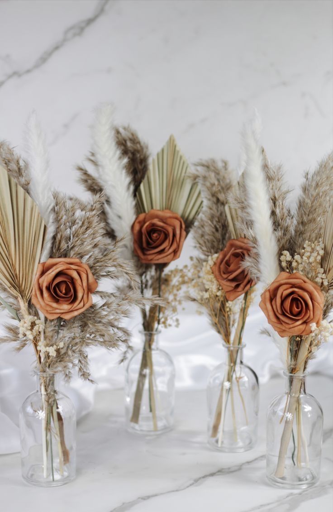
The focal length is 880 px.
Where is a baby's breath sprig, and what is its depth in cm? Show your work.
Position in the image: (306, 262)
Endpoints: (283, 251), (328, 281)
Apparent size = √((328 - 283)² + (281 - 251)²) = 54 px
Physical size ≈ 5.7 cm
Depth = focal length × physical size / apparent size = 880 × 5.7 / 54 = 92.9 cm
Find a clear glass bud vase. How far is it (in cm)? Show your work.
Position in the image: (293, 436)
Endpoints: (292, 487), (296, 374)
Apparent size = √((296 - 292)² + (487 - 374)²) = 113 px
Physical size ≈ 12.6 cm
Depth = focal length × physical size / apparent size = 880 × 12.6 / 113 = 98.1 cm
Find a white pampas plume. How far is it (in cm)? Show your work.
Position in the image: (261, 214)
Endpoints: (254, 112), (283, 364)
Apparent size = √((283 - 254)² + (364 - 112)²) = 254 px
Physical size ≈ 27.2 cm
Depth = focal length × physical size / apparent size = 880 × 27.2 / 254 = 94.2 cm
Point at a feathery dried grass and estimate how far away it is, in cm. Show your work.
Position in the image: (279, 206)
Endpoints: (264, 151), (290, 253)
Apparent size = √((290 - 264)² + (253 - 151)²) = 105 px
Physical size ≈ 11.3 cm
Depth = focal length × physical size / apparent size = 880 × 11.3 / 105 = 94.7 cm
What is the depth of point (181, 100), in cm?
136.9
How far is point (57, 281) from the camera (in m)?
0.899
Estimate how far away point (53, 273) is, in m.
0.898
